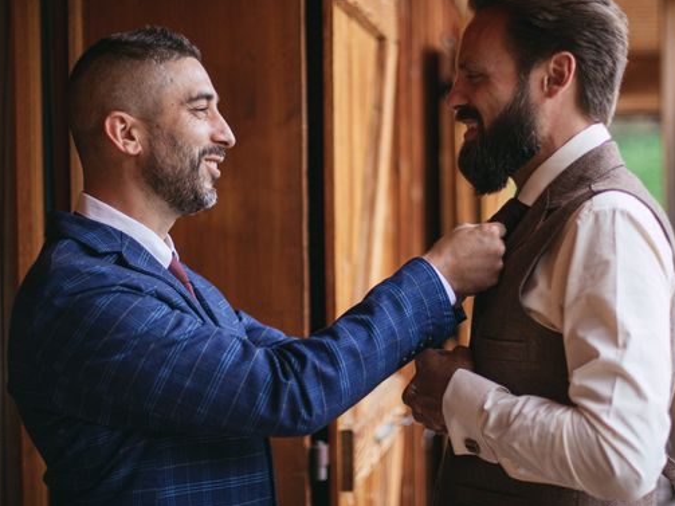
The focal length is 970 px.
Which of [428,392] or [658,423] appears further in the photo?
[428,392]

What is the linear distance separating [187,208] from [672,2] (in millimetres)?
5771

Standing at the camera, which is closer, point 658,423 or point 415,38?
point 658,423

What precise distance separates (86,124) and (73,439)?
59cm

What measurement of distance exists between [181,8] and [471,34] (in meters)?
0.94

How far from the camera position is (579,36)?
66.7 inches

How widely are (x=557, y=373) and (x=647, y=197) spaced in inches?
12.9

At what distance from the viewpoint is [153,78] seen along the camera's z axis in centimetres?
186

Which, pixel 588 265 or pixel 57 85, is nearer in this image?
pixel 588 265

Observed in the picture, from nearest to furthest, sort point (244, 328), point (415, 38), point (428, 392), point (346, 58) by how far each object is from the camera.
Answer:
1. point (428, 392)
2. point (244, 328)
3. point (346, 58)
4. point (415, 38)

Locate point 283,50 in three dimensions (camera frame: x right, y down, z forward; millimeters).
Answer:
(-134, -504, 2409)

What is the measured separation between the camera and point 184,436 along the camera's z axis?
5.67 feet

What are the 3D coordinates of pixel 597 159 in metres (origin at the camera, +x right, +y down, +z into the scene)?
(0.45, -0.16, 1.67)

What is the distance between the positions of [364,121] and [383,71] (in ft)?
0.95

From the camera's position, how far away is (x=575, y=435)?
1440 millimetres

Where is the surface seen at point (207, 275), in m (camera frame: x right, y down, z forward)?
(-0.34, 0.06, 2.51)

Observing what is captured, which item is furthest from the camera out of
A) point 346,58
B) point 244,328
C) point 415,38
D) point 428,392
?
point 415,38

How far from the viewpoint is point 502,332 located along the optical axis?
164 centimetres

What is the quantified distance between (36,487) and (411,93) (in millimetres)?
2196

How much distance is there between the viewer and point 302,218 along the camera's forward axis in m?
2.45

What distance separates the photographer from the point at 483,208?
4377mm

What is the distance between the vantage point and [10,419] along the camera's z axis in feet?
7.82

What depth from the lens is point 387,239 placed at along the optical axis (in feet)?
10.9
